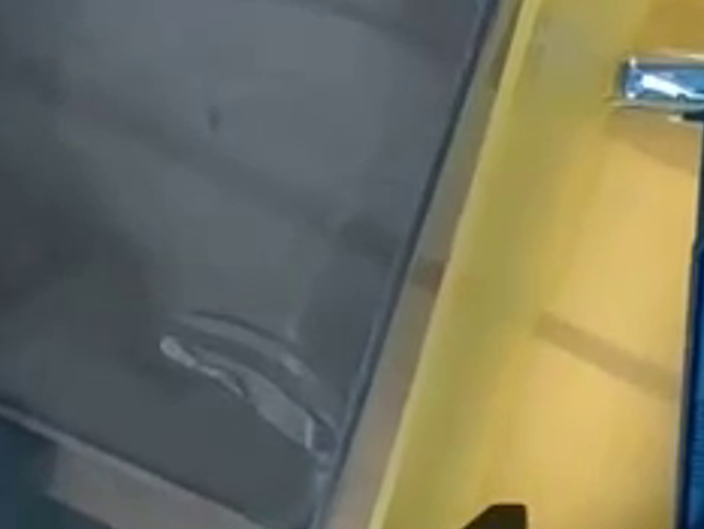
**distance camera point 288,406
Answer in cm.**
23.0 cm.

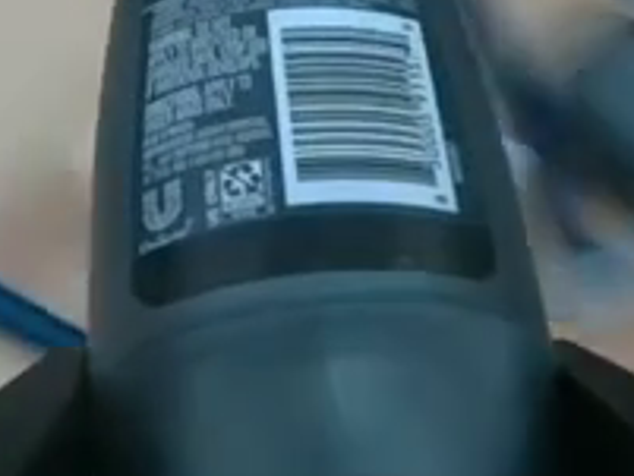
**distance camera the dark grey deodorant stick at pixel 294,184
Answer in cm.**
8.5 cm.

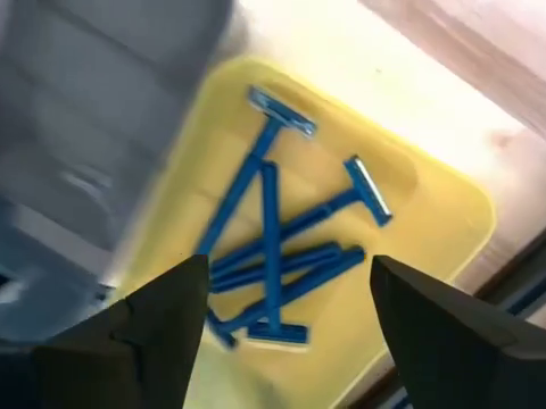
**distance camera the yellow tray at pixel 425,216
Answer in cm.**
21.8 cm.

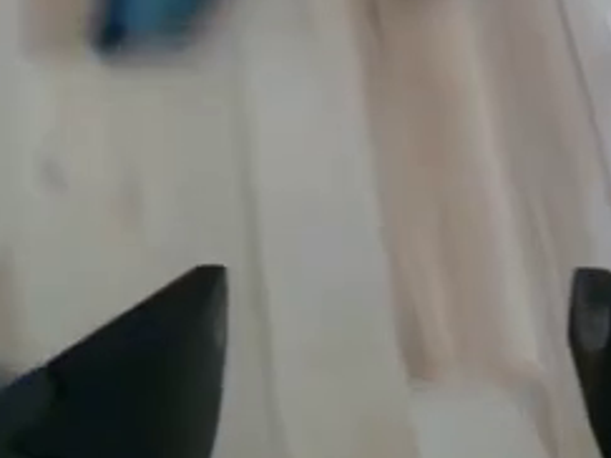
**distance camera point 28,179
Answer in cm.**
31.8 cm.

